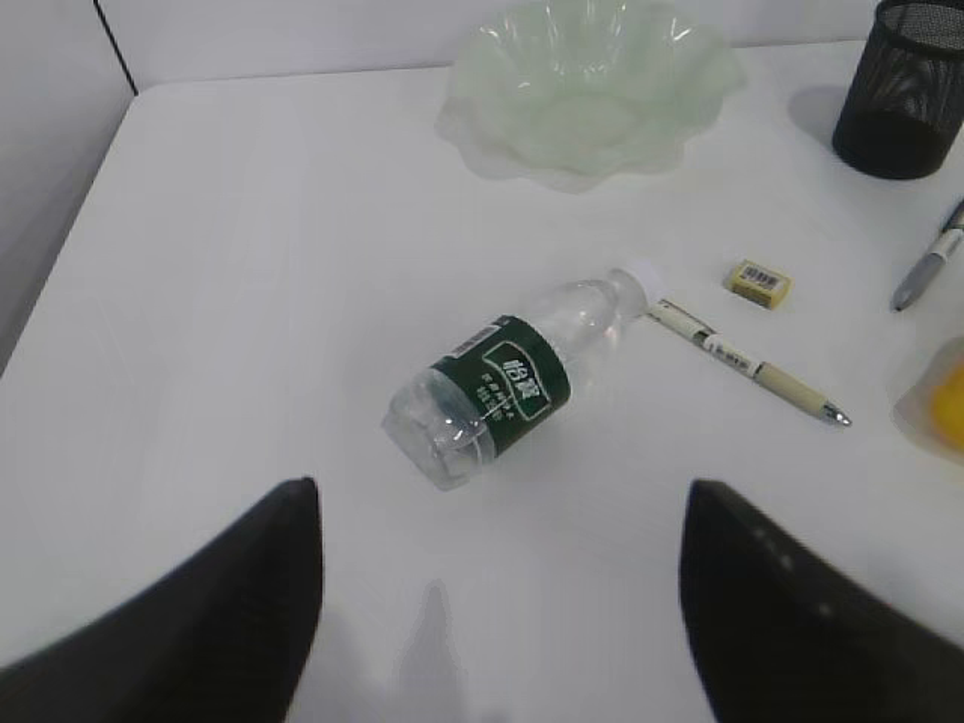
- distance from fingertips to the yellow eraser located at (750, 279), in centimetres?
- 38.9 centimetres.
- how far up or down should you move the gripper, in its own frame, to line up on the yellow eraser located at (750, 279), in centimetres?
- 5.9 centimetres down.
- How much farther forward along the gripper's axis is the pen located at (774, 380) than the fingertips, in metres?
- 0.284 metres.
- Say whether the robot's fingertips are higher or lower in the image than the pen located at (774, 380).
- Lower.
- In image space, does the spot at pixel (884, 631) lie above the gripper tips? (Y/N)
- N.
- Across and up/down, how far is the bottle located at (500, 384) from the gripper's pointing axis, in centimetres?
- 0.5 centimetres right / 7.9 centimetres down.
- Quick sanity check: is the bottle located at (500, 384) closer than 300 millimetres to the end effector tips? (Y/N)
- Y.
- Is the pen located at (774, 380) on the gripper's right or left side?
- Right.
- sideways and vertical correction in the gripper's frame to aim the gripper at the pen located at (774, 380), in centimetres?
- 16.0 centimetres right / 9.9 centimetres down.
